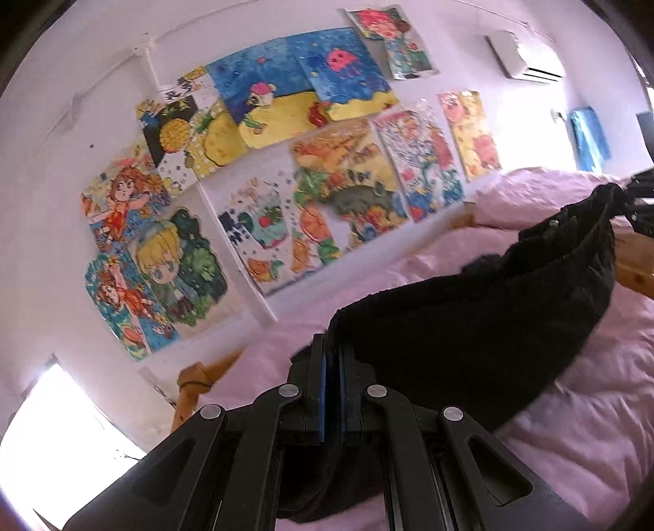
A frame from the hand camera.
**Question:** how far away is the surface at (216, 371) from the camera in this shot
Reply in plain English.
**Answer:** Somewhere near 0.68m.

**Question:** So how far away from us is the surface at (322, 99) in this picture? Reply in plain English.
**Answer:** Around 0.59m.

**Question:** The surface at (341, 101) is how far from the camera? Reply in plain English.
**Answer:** The surface at (341, 101) sits about 0.60m away.

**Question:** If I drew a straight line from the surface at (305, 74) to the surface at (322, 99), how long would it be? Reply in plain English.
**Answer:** Around 0.10m, point to point.

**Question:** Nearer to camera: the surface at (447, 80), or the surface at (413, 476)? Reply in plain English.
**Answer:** The surface at (413, 476), it seems.

